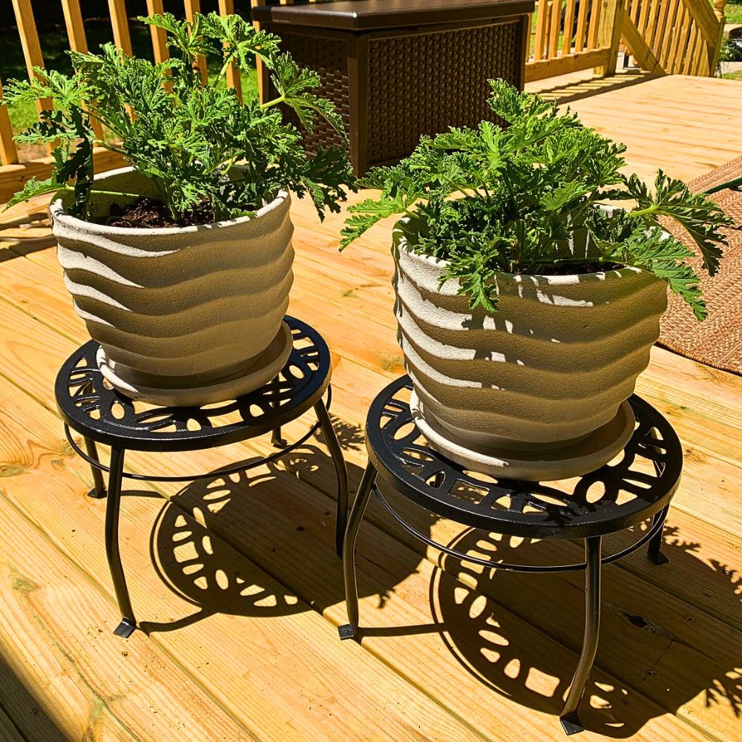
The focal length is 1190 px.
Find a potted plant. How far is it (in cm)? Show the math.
Pixel: (532, 285)
Opposite edges: (526, 95), (535, 478)
Size in pixels = √((535 - 526)² + (478 - 95)²) = 383 px
Real size ≈ 34.8 cm
Distance = focal length × real size / size in pixels = 1190 × 34.8 / 383 = 108.1 cm
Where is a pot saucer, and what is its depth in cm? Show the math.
Pixel: (539, 460)
Opposite edges: (427, 440), (619, 451)
Size in pixels = √((619 - 427)² + (451 - 440)²) = 192 px
Real size ≈ 18.3 cm
Distance = focal length × real size / size in pixels = 1190 × 18.3 / 192 = 113.4 cm
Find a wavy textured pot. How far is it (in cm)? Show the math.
Pixel: (525, 364)
Opposite edges: (403, 349), (634, 378)
Size in pixels = √((634 - 403)² + (378 - 349)²) = 233 px
Real size ≈ 21.1 cm
Distance = focal length × real size / size in pixels = 1190 × 21.1 / 233 = 107.8 cm
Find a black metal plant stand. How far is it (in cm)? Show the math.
Pixel: (520, 507)
Opposite edges: (360, 486), (662, 524)
Size in pixels = √((662 - 360)² + (524 - 486)²) = 304 px
Real size ≈ 29.9 cm
Distance = focal length × real size / size in pixels = 1190 × 29.9 / 304 = 117.0 cm
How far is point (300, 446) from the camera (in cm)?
165.7
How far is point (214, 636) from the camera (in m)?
1.30
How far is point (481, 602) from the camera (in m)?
1.35
